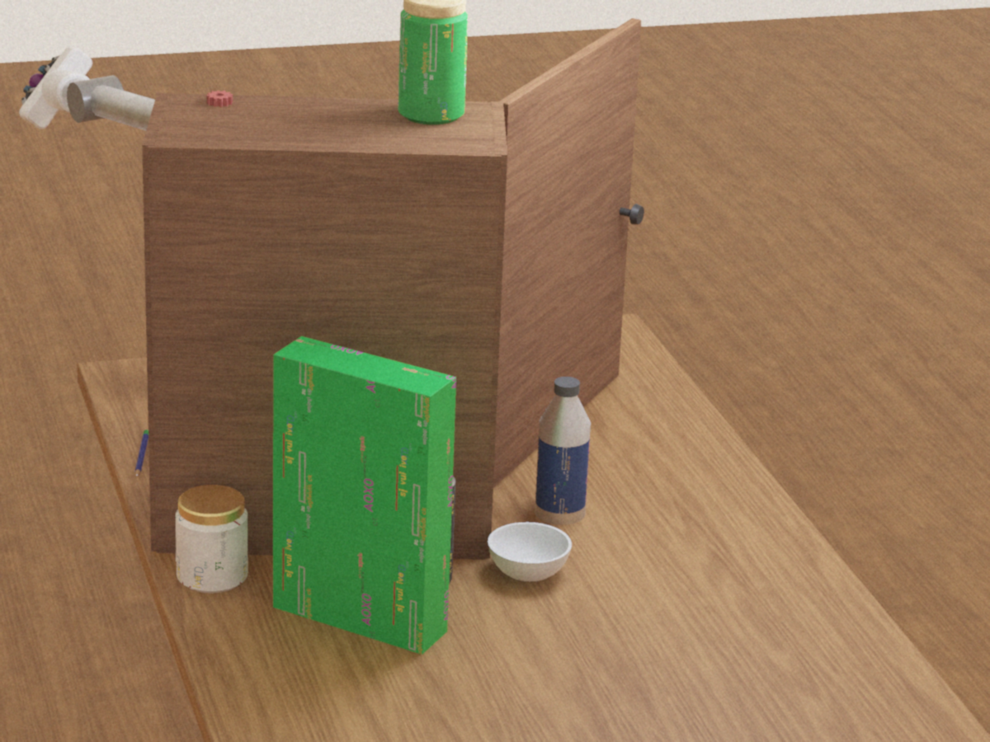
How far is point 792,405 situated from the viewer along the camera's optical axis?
5.56 m

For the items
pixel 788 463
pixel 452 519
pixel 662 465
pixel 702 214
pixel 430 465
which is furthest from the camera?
pixel 702 214

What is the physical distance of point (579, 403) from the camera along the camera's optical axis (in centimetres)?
305.0

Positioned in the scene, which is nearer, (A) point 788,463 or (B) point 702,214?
(A) point 788,463

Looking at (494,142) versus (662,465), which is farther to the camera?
(662,465)

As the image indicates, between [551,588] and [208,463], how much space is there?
0.42 metres

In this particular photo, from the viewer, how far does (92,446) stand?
17.262ft

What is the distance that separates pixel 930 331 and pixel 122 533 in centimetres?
202.8

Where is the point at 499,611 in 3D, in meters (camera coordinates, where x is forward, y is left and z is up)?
(2.902, -0.005, -0.270)

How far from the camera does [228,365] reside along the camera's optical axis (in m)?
2.89

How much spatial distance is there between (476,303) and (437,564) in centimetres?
29.7

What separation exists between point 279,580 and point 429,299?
13.96 inches

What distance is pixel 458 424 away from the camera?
2.93 meters

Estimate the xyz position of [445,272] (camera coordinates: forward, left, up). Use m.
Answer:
(2.850, 0.055, 0.109)

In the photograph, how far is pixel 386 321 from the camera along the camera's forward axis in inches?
113.14

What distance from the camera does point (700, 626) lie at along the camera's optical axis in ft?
9.48

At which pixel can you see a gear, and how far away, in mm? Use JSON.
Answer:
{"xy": [219, 98], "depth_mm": 2899}

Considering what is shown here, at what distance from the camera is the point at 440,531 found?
2.78 meters
